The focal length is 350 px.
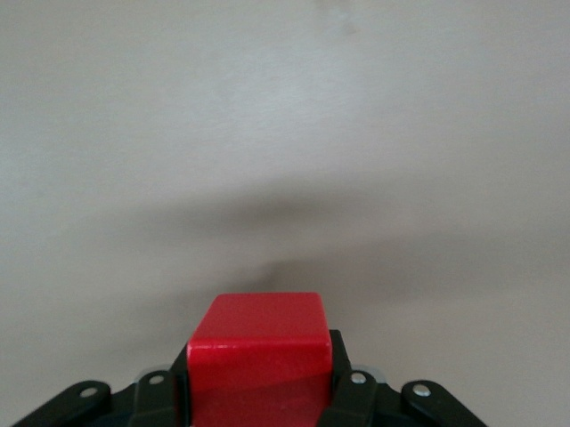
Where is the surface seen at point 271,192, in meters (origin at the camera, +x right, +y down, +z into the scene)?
(-0.012, -0.017, 0.241)

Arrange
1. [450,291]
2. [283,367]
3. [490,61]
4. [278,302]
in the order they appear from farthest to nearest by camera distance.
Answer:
[450,291], [490,61], [278,302], [283,367]

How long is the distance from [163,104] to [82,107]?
0.178 ft

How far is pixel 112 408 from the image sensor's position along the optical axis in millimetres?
107

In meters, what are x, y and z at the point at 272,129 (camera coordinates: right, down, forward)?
(-0.010, -0.060, 0.234)

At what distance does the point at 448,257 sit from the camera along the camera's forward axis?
0.252m

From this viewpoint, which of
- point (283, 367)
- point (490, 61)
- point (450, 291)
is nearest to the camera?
point (283, 367)

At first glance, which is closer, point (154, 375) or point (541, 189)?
point (154, 375)

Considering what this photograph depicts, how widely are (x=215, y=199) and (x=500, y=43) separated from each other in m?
0.219

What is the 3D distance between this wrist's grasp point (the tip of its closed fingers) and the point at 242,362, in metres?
0.055

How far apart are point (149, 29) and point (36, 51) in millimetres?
75

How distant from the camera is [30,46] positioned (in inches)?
8.76

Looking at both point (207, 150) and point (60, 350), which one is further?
point (60, 350)

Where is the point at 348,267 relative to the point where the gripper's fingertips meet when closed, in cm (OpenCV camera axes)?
(5.5, -2.6, 8.7)

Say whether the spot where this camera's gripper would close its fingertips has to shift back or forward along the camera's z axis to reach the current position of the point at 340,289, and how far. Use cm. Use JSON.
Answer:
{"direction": "forward", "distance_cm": 9.0}

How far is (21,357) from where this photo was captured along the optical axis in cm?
25.8

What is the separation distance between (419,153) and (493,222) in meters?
0.076

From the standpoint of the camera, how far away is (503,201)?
0.807ft

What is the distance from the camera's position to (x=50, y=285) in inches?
9.81

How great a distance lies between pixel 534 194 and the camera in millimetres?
245

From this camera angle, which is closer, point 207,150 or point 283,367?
point 283,367

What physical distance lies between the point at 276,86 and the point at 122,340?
21.6 cm

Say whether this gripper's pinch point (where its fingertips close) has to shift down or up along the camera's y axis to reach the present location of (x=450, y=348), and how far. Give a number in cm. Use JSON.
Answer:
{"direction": "down", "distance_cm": 3.9}

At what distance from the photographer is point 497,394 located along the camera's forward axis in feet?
0.890

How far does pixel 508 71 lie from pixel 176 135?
0.229 m

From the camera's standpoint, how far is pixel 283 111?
0.233m

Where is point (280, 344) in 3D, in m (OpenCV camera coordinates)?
(-0.002, 0.041, 0.112)
